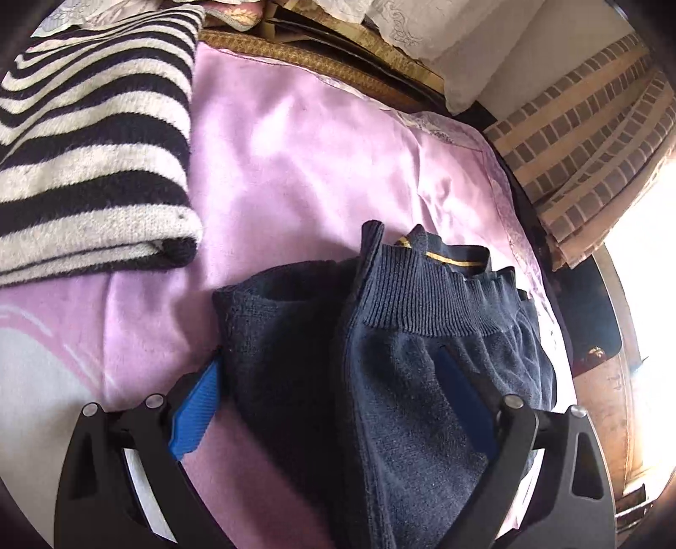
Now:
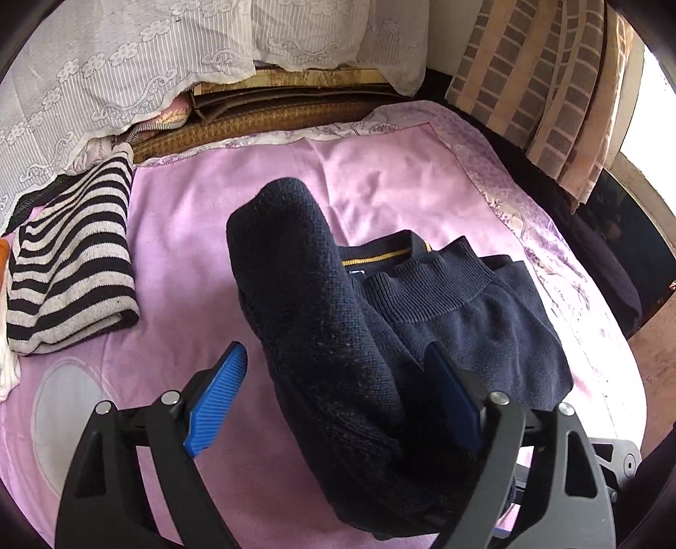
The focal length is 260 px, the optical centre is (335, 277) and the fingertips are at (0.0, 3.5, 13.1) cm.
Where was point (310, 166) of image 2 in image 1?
[407, 144]
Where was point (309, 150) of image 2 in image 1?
[405, 128]
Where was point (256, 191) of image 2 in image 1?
[361, 143]
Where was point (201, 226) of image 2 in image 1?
[296, 152]
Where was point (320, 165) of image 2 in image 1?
[417, 149]
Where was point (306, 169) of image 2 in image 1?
[403, 145]
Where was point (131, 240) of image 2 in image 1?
[191, 121]
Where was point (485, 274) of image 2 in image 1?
[517, 302]
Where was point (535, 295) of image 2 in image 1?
[538, 329]
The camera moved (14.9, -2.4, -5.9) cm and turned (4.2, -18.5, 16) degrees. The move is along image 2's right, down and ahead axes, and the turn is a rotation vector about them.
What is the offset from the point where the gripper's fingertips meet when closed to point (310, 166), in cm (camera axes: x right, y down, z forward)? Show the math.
Match in image 1: (407, 144)
Lens distortion: significant, but it mostly cancels in the depth
Corrected for the turn = (407, 144) rotated by (-4.2, 18.5, -16) degrees = (460, 124)
Shift in x = 460 - 310 = 150 px
Pixels from centre = 460 - 335 = 125 px
Depth = (focal length * move right - pixels from centre * move ahead) / shift = (260 * 14.9 - 125 * (-5.9)) / 150 = (3874 - (-737.5)) / 150 = 4611.5 / 150 = 30.7 cm
Right of the camera: about -3.1 cm
Down from the camera: about -14.1 cm
Offset = (right, down, depth) - fingertips = (-3.1, -14.1, 30.7) - (0.0, 3.5, 13.1) = (-3.1, -17.6, 17.6) cm
Between the fingers? no
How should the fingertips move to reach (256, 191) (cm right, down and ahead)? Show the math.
Match in image 1: (361, 143)
Lens distortion: significant, but it mostly cancels in the depth
Corrected for the turn = (361, 143) rotated by (-4.2, 18.5, -16) degrees = (410, 145)
Shift in x = 410 - 256 = 154 px
Pixels from centre = 410 - 335 = 75 px
Depth = (focal length * move right - pixels from centre * move ahead) / shift = (260 * 14.9 - 75 * (-5.9)) / 154 = (3874 - (-442.5)) / 154 = 4316.5 / 154 = 28.0 cm
Right of the camera: about -9.1 cm
Down from the camera: about -9.9 cm
Offset = (right, down, depth) - fingertips = (-9.1, -9.9, 28.0) - (0.0, 3.5, 13.1) = (-9.1, -13.4, 14.9) cm
Between the fingers? no
